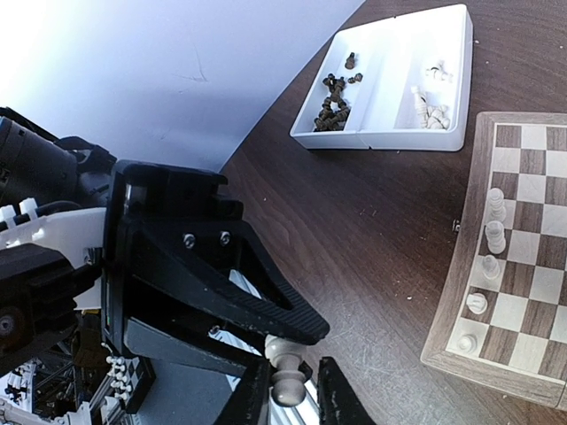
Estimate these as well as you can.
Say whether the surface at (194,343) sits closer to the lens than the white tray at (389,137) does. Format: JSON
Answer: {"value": true}
